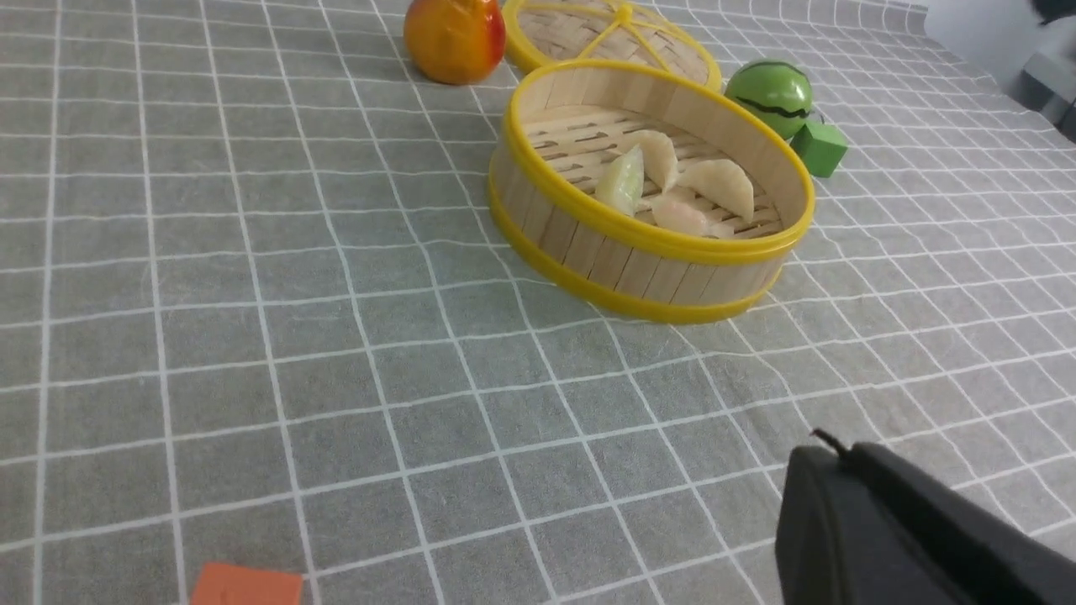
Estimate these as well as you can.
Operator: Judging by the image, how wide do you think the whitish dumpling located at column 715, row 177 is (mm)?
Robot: Approximately 31 mm.
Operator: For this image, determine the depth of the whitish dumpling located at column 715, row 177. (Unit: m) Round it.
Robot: Maybe 0.55 m.
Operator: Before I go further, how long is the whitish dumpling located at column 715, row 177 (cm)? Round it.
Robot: 5 cm or so.
